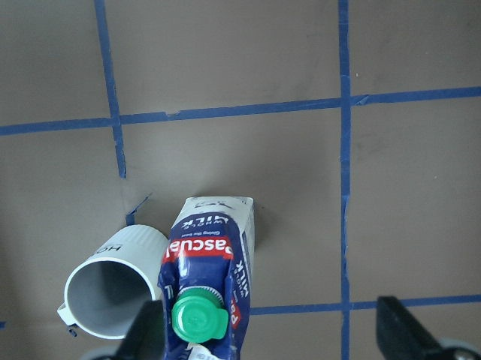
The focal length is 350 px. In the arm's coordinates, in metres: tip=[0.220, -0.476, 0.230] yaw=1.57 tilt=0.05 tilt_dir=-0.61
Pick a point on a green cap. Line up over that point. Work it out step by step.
Green cap: pixel (199, 320)
Where the gripper would land: (259, 200)
Offset right in the picture ≈ -0.039 m
Offset up in the picture ≈ -0.031 m
Picture right, in the arm's axes = (cos(yaw), sin(yaw)) = (cos(1.57), sin(1.57)) = (0.001, 1.000)
Picture up, in the arm's axes = (-sin(yaw), cos(yaw)) = (-1.000, 0.001)
Move = offset right × picture right + offset up × picture up = -0.039 × (0.001, 1.000) + (-0.031) × (-1.000, 0.001) = (0.031, -0.039) m
New position = tip + move = (0.220, -0.476) + (0.031, -0.039) = (0.251, -0.515) m
Distance to move = √(0.031² + (-0.039)²) = 0.050 m
Lined up already (within 0.02 m)? 0.050 ≥ 0.02, so no
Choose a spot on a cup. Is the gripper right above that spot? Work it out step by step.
Cup: pixel (107, 289)
Where the gripper would land: (259, 200)
Offset right in the picture ≈ -0.165 m
Offset up in the picture ≈ -0.088 m
Picture right, in the arm's axes = (cos(yaw), sin(yaw)) = (cos(1.57), sin(1.57)) = (0.001, 1.000)
Picture up, in the arm's axes = (-sin(yaw), cos(yaw)) = (-1.000, 0.001)
Move = offset right × picture right + offset up × picture up = -0.165 × (0.001, 1.000) + (-0.088) × (-1.000, 0.001) = (0.088, -0.165) m
New position = tip + move = (0.220, -0.476) + (0.088, -0.165) = (0.308, -0.641) m
Distance to move = √(0.088² + (-0.165)²) = 0.187 m
Lined up (within 0.02 m)? 0.187 ≥ 0.02, so no
